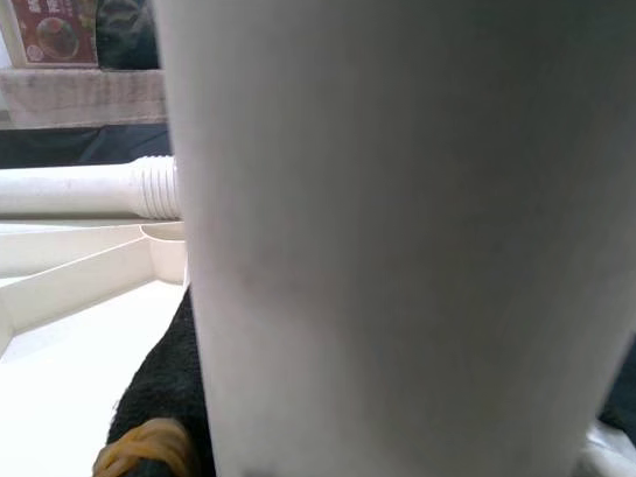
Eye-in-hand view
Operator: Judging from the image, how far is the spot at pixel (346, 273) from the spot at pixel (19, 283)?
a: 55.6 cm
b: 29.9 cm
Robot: b: 29.9 cm
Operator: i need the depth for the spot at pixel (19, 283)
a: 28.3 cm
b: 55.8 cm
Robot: a: 28.3 cm
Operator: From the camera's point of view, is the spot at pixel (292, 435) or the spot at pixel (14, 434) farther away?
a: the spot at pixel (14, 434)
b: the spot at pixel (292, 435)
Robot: a: the spot at pixel (14, 434)
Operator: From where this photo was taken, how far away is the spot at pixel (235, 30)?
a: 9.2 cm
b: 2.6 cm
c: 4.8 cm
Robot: c: 4.8 cm
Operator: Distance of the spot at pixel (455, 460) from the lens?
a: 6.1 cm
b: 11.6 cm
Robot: a: 6.1 cm
